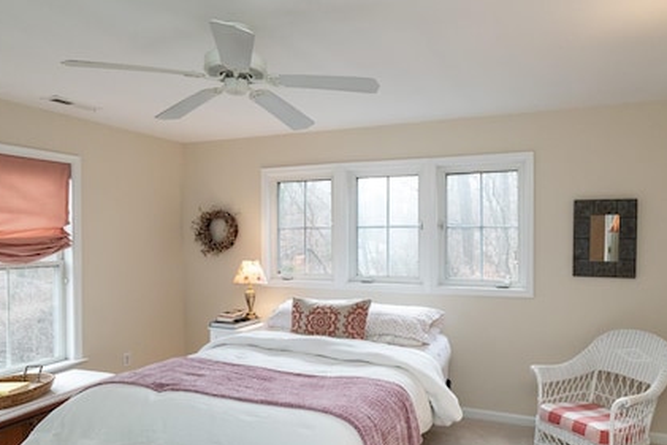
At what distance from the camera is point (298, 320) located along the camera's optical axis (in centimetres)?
355

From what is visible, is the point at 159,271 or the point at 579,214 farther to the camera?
the point at 159,271

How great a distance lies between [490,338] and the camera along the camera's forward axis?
355 centimetres

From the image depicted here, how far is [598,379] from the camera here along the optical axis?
123 inches

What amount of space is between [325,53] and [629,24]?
4.80 ft

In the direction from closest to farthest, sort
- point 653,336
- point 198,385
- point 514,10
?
point 514,10 → point 198,385 → point 653,336

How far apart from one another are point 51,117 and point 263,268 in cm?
205

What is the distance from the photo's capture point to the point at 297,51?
247 cm

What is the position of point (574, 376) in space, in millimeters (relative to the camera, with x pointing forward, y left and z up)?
(3016, -1695, -1081)

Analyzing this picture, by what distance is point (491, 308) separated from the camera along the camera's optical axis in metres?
3.56

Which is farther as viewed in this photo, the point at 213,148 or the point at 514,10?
the point at 213,148

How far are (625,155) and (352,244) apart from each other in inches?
90.5

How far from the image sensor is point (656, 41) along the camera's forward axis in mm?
2193

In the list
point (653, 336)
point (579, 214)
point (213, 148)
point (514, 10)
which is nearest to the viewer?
point (514, 10)

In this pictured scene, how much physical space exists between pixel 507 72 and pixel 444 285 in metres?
1.80

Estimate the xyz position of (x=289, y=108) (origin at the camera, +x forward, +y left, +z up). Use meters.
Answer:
(2.45, 0.22, 0.58)

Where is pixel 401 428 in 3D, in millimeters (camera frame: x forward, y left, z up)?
(2233, -347, -1037)

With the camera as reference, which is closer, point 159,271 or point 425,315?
point 425,315

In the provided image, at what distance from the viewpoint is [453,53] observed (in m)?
2.43

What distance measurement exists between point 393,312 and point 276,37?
2071 mm

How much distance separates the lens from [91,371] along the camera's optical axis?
383 centimetres

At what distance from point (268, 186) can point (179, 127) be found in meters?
0.91

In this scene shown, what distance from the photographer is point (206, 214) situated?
15.6ft
